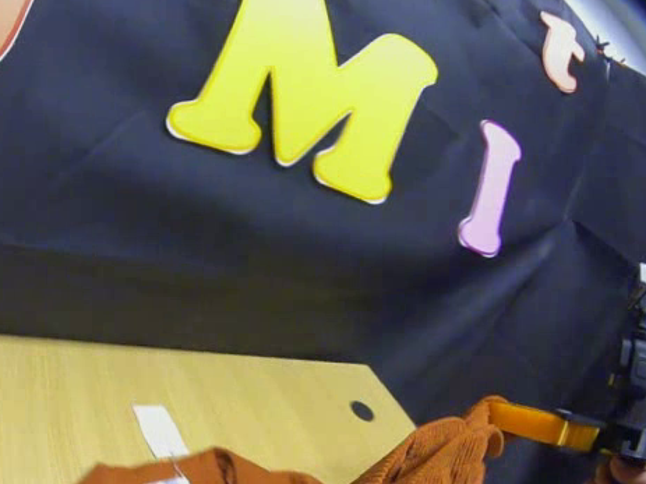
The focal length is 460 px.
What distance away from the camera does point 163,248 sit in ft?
1.738

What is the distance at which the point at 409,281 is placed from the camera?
840 mm

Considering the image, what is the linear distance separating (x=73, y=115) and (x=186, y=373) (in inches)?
17.15

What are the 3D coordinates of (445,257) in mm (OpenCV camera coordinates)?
(245, 20, 866)

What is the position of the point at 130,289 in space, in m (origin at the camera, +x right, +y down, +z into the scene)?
(-0.245, 0.066, 0.530)

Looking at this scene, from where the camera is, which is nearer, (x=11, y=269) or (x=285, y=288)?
(x=11, y=269)

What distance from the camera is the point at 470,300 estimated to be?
100.6cm

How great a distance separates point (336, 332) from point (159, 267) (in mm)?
392

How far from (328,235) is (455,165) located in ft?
0.941

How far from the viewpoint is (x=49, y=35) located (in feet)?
1.150

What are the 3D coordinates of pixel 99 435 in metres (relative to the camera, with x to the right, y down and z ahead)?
(-0.243, 0.247, 0.409)

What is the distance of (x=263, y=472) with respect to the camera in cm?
45.7

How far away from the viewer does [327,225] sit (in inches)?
26.23

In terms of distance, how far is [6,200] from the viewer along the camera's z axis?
387 millimetres

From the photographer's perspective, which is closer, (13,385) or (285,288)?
(13,385)

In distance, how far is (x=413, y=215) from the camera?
29.53 inches

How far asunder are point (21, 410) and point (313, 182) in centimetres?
50.1

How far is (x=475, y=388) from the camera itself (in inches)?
37.47

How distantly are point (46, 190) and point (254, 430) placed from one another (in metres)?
0.445

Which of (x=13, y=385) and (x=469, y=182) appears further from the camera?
(x=469, y=182)

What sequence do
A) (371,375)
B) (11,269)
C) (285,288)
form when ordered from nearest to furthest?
(11,269)
(285,288)
(371,375)

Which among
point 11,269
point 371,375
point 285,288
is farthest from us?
point 371,375

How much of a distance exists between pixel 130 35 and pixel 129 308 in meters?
0.396
